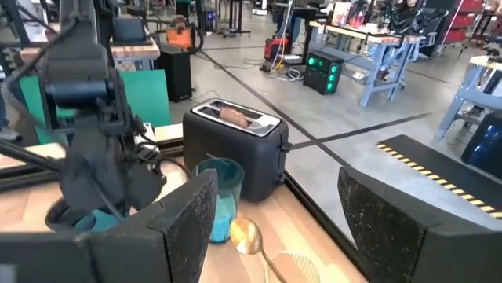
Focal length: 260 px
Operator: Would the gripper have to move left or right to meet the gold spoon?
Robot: My answer: left.
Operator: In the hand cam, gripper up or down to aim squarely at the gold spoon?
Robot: Head down to aim at the gold spoon.
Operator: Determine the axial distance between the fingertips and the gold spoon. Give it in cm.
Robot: The gold spoon is 18.5 centimetres ahead.
